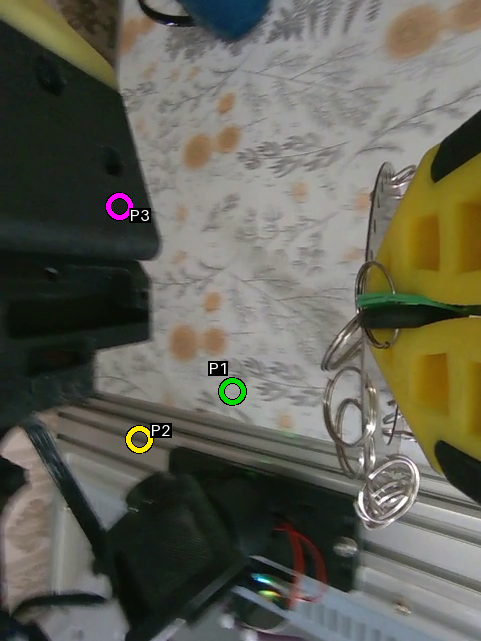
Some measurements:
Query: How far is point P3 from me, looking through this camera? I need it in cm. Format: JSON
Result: {"result_cm": 7.8}
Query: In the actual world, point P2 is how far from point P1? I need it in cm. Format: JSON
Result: {"result_cm": 14.2}
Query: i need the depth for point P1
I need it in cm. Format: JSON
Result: {"result_cm": 37.1}
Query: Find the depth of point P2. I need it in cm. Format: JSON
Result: {"result_cm": 43.7}
